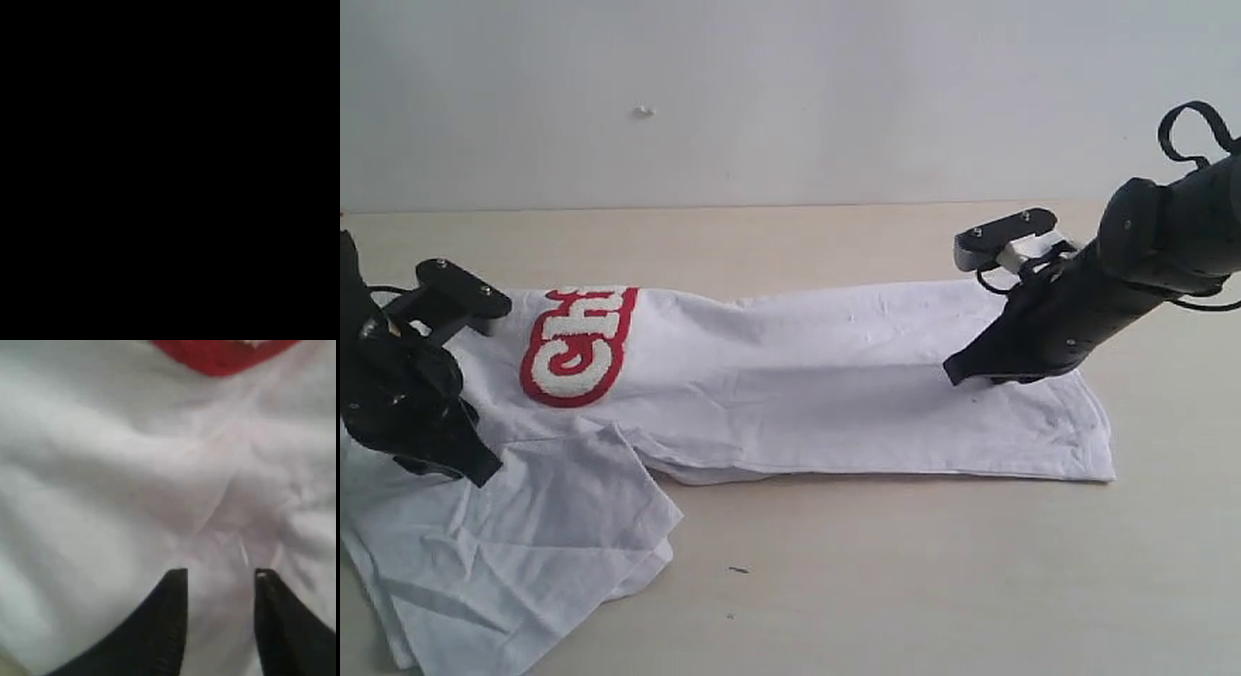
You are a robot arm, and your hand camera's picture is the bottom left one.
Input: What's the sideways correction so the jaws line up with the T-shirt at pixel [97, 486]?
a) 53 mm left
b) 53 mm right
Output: a
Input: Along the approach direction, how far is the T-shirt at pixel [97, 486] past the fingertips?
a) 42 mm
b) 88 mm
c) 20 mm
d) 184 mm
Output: a
